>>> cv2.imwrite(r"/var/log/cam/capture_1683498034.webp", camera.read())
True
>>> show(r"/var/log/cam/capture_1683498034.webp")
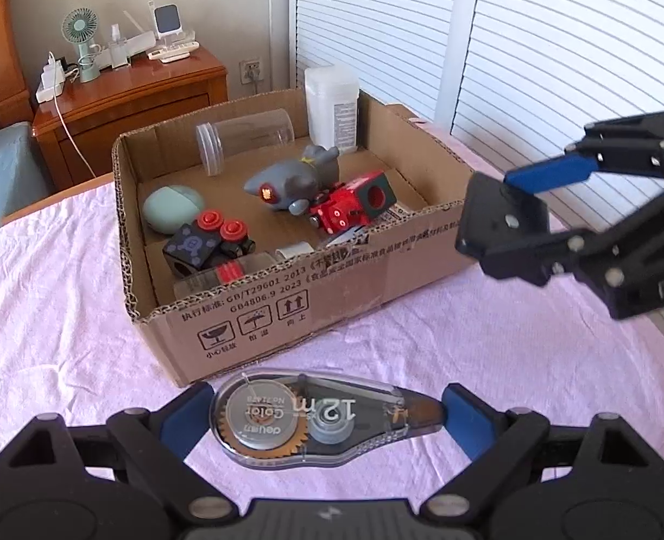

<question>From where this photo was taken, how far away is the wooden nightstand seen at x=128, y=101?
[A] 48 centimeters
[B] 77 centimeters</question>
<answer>[B]</answer>
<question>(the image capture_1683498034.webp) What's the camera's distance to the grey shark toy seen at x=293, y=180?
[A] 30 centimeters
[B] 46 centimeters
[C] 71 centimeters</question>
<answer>[A]</answer>
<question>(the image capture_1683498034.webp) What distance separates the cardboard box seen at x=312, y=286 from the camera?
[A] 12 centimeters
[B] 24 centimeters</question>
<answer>[B]</answer>
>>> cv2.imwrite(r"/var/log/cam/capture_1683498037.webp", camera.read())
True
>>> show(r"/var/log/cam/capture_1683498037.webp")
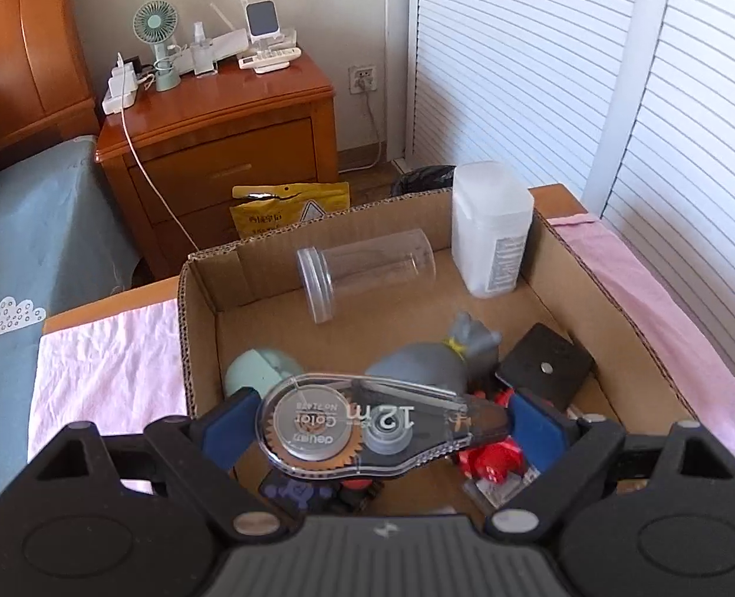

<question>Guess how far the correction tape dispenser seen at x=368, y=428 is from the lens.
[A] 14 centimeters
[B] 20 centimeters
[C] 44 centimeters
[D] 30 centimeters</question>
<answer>[A]</answer>
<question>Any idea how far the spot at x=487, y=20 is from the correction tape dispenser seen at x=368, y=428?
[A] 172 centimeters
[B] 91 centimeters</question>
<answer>[B]</answer>
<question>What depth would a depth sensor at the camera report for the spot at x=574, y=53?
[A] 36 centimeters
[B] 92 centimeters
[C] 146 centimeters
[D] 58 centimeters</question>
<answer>[D]</answer>
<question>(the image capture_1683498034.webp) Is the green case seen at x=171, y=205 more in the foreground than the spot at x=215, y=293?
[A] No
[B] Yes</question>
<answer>[A]</answer>
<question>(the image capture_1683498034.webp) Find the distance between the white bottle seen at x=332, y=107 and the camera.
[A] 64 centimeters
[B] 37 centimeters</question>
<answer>[B]</answer>
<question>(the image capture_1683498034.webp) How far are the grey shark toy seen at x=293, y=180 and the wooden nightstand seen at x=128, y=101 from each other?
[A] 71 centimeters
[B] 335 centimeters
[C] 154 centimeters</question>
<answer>[A]</answer>
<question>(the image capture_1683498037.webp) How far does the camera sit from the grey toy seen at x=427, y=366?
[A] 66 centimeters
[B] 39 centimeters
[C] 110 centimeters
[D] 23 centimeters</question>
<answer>[D]</answer>
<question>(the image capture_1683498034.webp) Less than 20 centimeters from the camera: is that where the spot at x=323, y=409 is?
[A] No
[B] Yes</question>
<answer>[B]</answer>
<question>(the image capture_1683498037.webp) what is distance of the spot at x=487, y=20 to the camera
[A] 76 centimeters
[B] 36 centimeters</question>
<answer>[A]</answer>
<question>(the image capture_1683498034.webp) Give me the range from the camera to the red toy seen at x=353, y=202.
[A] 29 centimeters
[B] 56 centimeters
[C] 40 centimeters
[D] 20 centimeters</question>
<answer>[A]</answer>
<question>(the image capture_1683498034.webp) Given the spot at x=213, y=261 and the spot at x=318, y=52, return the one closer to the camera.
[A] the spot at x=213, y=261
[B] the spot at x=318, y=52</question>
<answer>[A]</answer>
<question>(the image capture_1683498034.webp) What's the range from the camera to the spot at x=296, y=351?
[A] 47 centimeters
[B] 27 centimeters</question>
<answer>[B]</answer>
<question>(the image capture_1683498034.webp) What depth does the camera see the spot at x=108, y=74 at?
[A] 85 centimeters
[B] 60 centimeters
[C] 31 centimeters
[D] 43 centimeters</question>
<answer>[A]</answer>
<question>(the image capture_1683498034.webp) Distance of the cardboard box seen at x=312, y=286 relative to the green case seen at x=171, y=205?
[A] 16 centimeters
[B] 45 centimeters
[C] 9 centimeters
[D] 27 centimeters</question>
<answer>[A]</answer>
